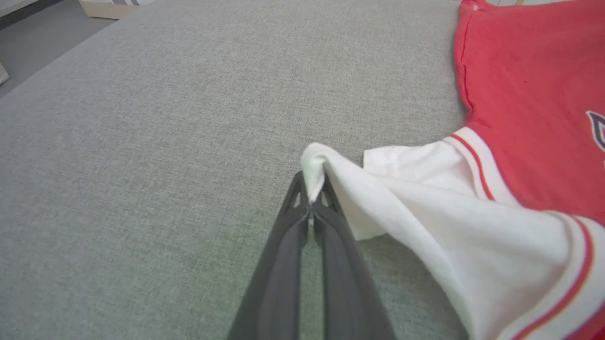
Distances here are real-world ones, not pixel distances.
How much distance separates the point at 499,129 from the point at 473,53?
0.096 metres

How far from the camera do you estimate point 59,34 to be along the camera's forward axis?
3.468ft

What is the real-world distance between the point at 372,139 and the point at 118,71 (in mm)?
240

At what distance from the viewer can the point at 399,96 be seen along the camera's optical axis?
0.181m

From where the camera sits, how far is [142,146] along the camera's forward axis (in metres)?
0.160

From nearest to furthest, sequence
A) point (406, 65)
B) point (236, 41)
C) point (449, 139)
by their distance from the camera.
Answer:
point (449, 139)
point (406, 65)
point (236, 41)

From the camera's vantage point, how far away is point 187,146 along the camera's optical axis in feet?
0.520

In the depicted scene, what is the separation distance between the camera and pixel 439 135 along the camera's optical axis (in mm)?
159

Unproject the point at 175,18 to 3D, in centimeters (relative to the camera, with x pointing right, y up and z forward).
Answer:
(-15.6, 18.0, 28.4)

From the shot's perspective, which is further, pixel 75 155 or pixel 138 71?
pixel 138 71

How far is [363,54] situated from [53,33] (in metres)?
1.619

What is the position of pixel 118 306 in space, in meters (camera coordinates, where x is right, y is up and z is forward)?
(-0.091, -0.073, 0.111)

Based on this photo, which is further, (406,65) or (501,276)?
(406,65)

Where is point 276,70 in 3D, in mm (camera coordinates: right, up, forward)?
(-21, 79, 201)

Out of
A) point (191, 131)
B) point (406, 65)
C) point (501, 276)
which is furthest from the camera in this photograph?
point (406, 65)

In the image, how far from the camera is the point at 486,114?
15.6cm

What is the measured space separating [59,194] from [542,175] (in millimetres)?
298

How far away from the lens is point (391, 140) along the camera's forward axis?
157 millimetres

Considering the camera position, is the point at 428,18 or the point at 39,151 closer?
the point at 39,151

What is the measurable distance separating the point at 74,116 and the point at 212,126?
0.122 metres

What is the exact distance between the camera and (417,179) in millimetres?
137

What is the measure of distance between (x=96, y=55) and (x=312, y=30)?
0.232 metres

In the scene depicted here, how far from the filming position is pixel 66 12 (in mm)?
1200
